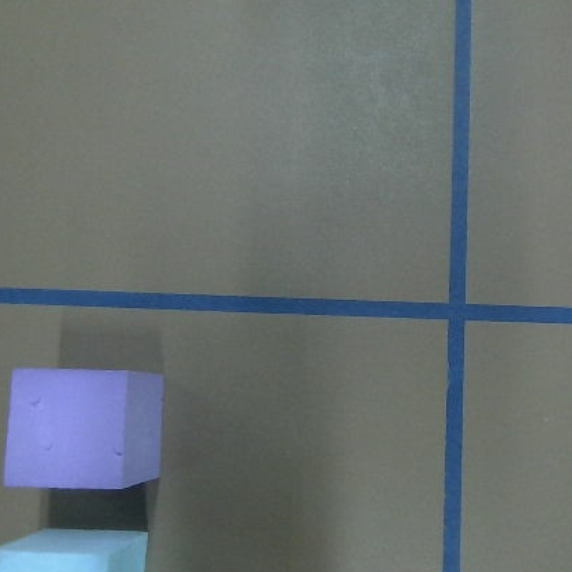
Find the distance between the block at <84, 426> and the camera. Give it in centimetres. 32.5 cm
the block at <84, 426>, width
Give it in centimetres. 7.9 cm
